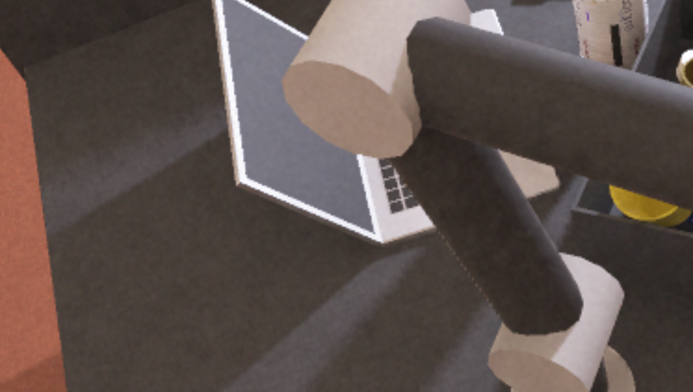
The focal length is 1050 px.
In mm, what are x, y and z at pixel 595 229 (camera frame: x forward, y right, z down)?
(1085, 262, 35)

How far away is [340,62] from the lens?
0.673m

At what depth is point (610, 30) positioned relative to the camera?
123.3 cm

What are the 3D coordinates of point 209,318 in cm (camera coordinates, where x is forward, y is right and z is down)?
(127.7, -16.1, 14.6)

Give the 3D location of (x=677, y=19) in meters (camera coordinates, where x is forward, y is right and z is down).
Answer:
(1.287, 0.416, -0.223)

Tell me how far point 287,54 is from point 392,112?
0.706m

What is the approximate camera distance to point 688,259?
41.28 inches

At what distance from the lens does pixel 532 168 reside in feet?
4.137

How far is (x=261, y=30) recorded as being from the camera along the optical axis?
4.481ft

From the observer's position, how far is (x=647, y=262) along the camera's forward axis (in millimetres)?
1090

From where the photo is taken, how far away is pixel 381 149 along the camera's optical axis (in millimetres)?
731

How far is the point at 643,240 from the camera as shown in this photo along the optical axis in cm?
105.9

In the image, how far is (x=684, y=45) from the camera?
1323 mm
